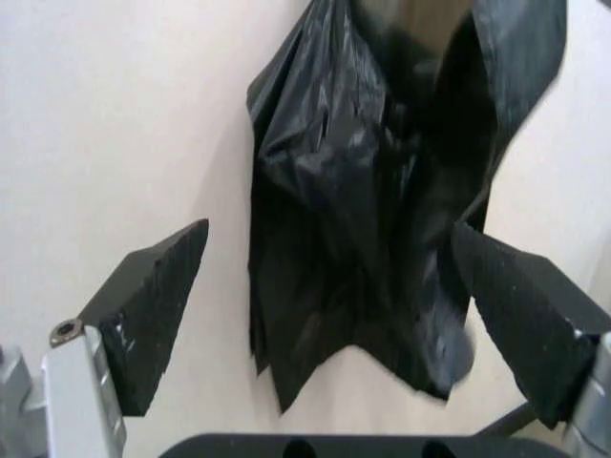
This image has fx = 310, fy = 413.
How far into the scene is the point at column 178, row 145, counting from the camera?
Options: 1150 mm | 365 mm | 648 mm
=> 365 mm
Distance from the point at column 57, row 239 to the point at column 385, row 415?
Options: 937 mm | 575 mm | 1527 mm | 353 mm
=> 575 mm
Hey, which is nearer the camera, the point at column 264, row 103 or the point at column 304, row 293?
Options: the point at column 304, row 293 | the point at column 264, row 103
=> the point at column 264, row 103
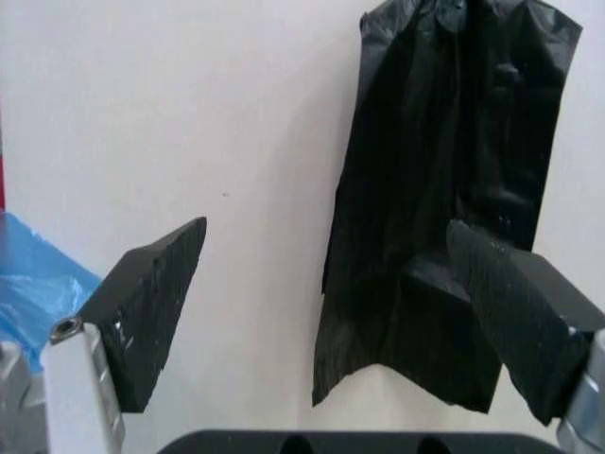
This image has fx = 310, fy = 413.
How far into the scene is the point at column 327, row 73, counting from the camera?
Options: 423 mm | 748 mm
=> 423 mm
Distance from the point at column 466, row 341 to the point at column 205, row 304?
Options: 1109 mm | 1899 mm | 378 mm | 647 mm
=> 378 mm
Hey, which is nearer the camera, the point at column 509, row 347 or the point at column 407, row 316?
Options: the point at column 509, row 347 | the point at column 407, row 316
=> the point at column 509, row 347
